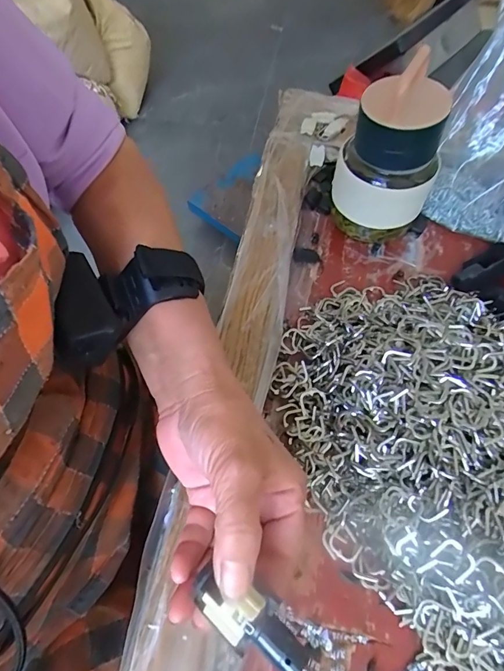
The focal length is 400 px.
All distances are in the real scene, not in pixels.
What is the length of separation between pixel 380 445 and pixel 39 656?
0.912ft

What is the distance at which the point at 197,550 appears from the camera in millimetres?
202

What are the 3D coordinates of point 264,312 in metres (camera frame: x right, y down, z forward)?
(0.009, -0.017, 0.303)

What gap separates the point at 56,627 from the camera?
28.5cm

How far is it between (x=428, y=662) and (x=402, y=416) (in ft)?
0.42

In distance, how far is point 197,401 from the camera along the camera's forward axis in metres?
0.20

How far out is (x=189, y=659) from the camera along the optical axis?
0.21 metres

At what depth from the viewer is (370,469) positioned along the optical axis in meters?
0.24

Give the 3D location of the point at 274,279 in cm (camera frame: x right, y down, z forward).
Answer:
(1.8, -4.5, 31.9)

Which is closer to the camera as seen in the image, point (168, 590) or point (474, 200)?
point (168, 590)

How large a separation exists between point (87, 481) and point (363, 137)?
320 mm

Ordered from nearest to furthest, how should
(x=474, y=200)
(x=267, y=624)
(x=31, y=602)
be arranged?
(x=267, y=624)
(x=31, y=602)
(x=474, y=200)

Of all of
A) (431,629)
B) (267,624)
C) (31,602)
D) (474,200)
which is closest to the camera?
(267,624)

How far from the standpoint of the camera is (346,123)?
0.41m

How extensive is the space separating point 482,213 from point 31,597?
1.489 ft

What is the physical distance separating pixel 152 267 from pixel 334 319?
0.472 feet

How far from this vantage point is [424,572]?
0.722 feet

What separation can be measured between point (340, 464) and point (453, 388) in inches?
3.23

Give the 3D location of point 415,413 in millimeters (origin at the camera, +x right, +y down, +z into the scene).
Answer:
(96, 46, 235)

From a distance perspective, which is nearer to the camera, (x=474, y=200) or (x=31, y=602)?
(x=31, y=602)

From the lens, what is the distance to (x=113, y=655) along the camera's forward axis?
299 mm

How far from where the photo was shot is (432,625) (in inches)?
8.58
